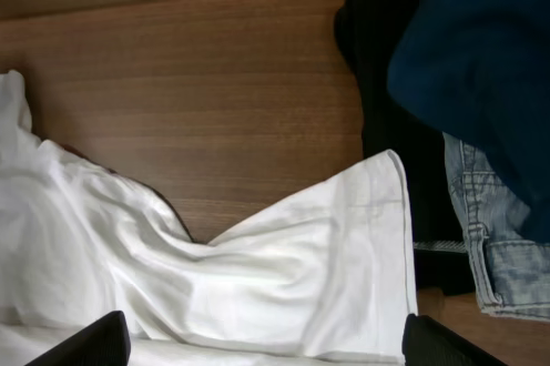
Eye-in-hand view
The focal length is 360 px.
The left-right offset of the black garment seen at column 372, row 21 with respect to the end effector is 0.08 meters right.
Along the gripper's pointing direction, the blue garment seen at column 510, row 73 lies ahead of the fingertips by 0.15 meters.
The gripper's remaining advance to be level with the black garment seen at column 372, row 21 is 0.27 meters.
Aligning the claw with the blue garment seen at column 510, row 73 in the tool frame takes 0.14 meters right and 0.05 meters up.
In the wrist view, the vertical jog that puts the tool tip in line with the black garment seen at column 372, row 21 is 0.08 meters up.
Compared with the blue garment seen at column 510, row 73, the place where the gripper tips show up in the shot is lower.
